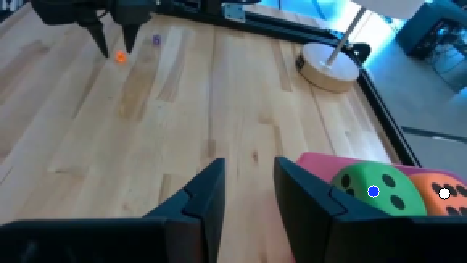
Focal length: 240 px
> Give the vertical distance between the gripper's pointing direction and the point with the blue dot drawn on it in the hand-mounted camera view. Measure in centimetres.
down: 9.8 cm
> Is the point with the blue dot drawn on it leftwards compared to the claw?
no
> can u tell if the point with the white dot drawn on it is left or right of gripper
right
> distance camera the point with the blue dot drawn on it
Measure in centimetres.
around 25.9 cm
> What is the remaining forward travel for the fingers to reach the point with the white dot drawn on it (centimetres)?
around 14.2 cm
